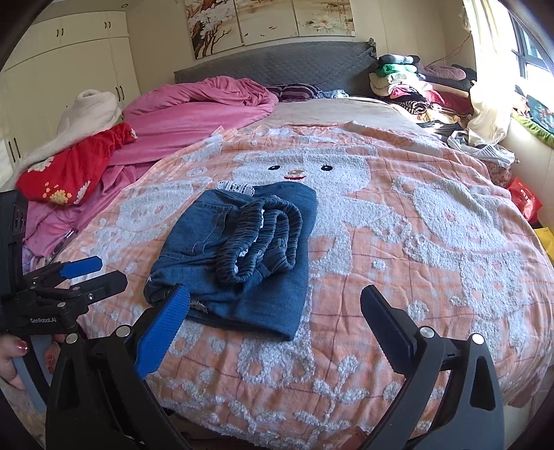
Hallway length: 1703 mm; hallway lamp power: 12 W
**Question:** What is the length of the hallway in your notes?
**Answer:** The hallway is 1703 mm long.

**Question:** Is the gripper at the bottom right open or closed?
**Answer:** The gripper at the bottom right is open.

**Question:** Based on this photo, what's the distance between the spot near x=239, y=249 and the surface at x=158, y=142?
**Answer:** I get 68.6 cm.

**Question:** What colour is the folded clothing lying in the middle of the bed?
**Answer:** The folded clothing in the middle of the bed is dark blue.

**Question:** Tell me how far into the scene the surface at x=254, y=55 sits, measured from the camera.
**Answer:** It's about 160.9 cm away.

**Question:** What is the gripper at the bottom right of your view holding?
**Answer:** The gripper at the bottom right isn't holding anything.

